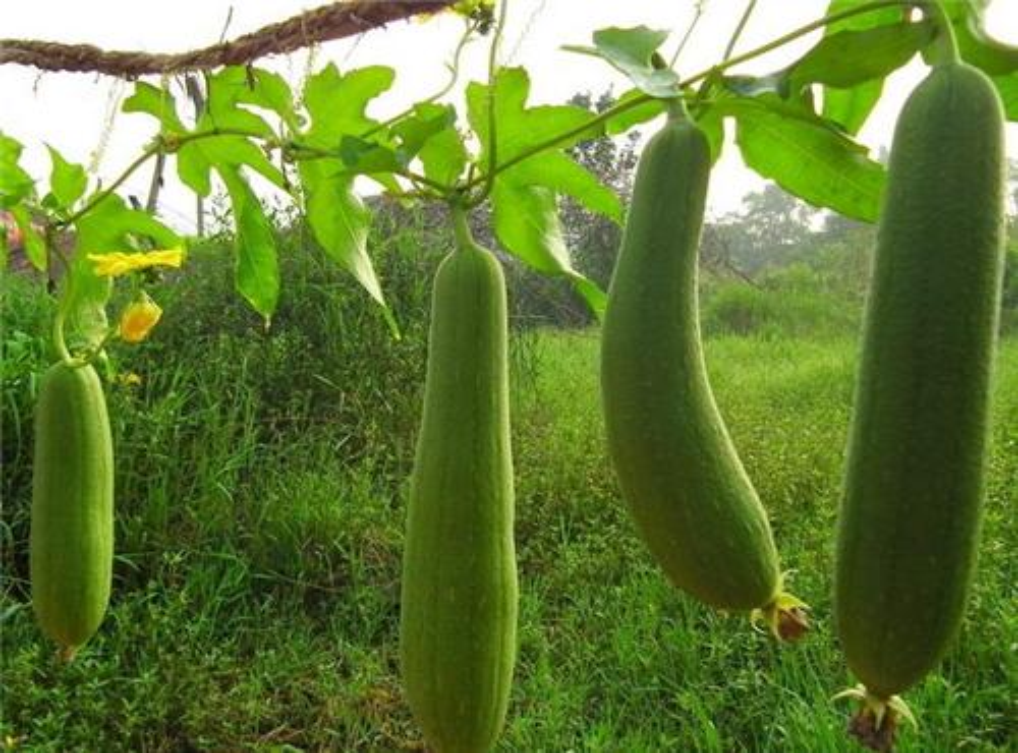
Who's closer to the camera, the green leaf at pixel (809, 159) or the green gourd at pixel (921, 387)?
That would be the green gourd.

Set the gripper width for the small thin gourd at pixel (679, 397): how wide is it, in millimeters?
Maybe 57mm.

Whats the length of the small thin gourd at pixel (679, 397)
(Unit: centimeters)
around 24.7cm

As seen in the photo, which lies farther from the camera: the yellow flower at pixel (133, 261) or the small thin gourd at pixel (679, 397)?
The farther one is the yellow flower.

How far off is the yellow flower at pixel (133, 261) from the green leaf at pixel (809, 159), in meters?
Straight line: 0.714m.

